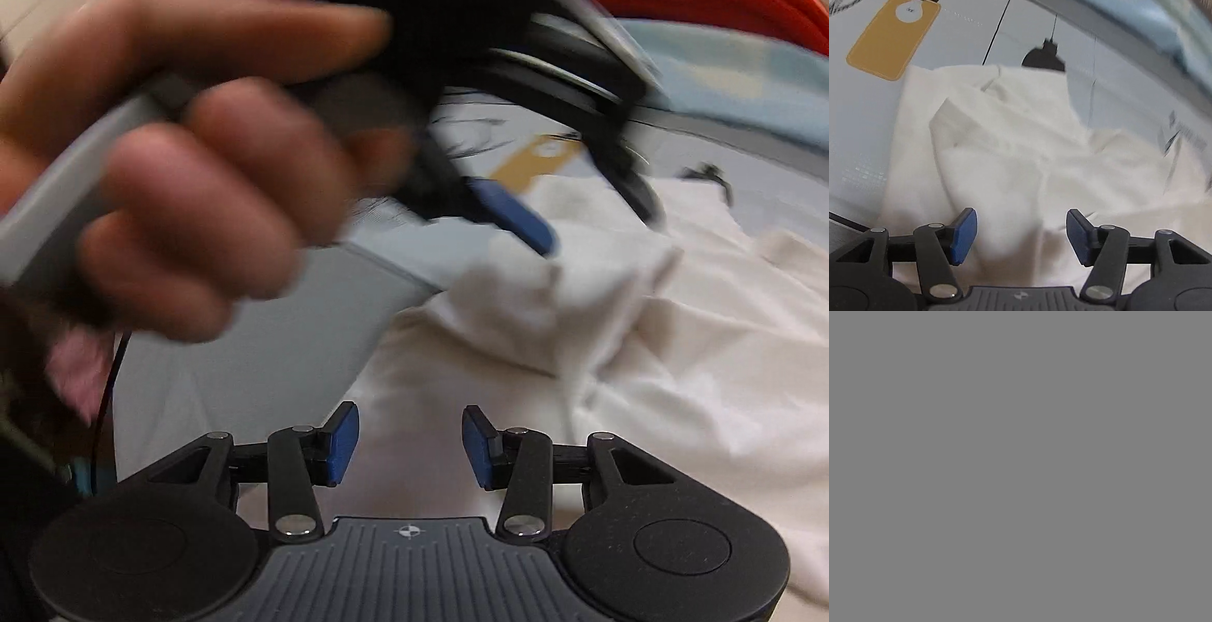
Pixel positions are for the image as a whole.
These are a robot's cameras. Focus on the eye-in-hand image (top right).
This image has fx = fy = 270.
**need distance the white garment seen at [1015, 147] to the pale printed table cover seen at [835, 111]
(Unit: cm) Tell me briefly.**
About 16.6 centimetres apart.

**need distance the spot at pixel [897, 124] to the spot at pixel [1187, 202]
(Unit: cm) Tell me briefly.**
About 40.6 centimetres apart.

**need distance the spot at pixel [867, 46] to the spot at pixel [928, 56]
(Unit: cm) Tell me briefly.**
About 6.4 centimetres apart.

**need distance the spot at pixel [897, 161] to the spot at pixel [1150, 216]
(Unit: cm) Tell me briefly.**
About 29.6 centimetres apart.

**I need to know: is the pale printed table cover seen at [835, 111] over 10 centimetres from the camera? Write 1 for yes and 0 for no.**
1

